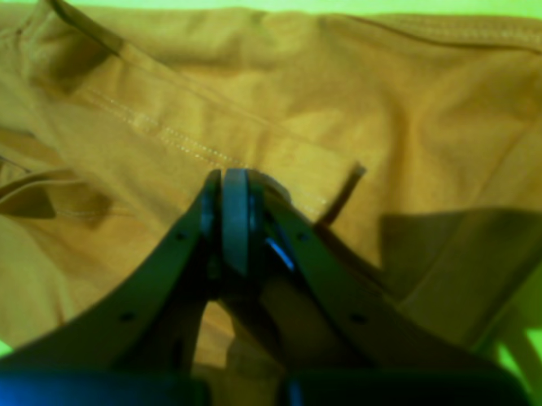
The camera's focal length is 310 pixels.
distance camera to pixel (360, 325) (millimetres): 58
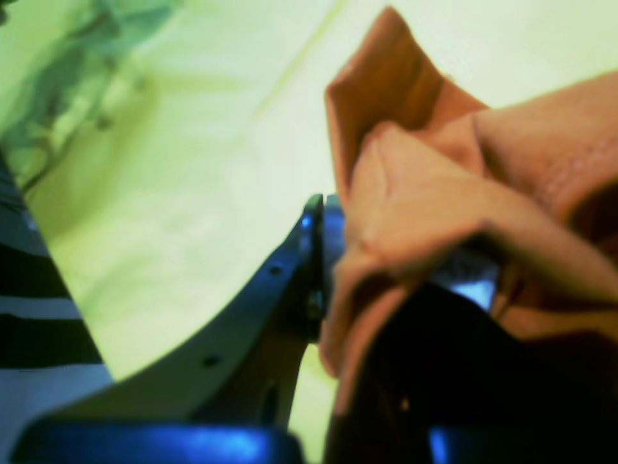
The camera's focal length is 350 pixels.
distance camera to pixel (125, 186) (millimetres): 269
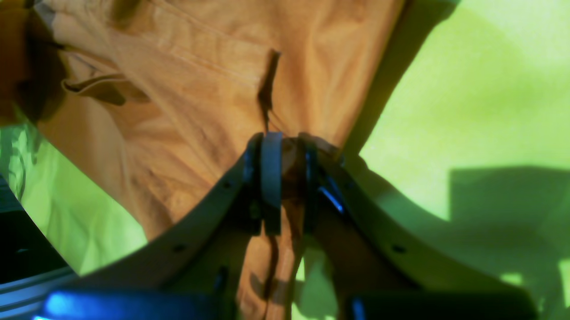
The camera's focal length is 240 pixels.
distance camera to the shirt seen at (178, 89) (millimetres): 154
